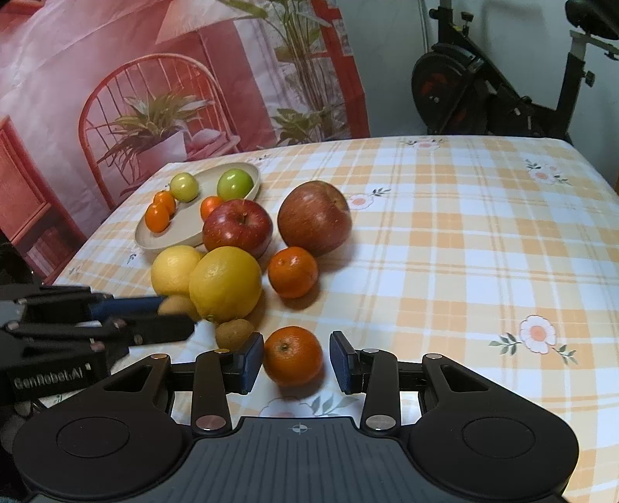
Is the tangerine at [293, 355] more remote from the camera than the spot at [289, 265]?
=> nope
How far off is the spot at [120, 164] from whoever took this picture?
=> Around 63.3cm.
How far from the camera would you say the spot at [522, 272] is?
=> Looks like 17.5cm.
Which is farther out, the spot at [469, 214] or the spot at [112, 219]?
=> That would be the spot at [112, 219].
